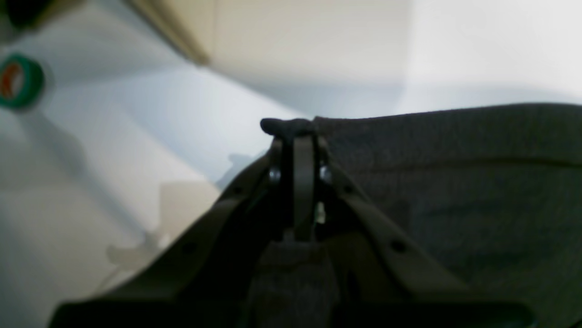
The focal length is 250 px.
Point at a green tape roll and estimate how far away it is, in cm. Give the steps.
Position in the image: (18, 81)
Opposite edges: (22, 54), (22, 108)
Span in pixels = 108 - 54 = 54 px
Physical span: about 4.9 cm
Depth = focal length * physical span / span in pixels = 250 * 4.9 / 54 = 22.7 cm
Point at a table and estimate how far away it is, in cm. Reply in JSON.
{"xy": [137, 150], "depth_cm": 21.9}
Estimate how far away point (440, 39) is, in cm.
19.6
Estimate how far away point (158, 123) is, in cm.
21.8
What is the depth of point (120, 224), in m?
0.221
